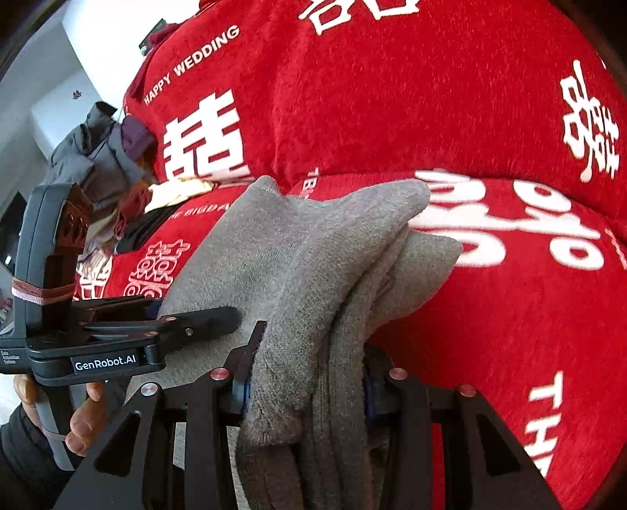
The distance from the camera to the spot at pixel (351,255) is 97mm.
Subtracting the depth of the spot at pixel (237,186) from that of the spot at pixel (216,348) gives -465mm.
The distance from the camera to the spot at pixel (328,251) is 98mm.
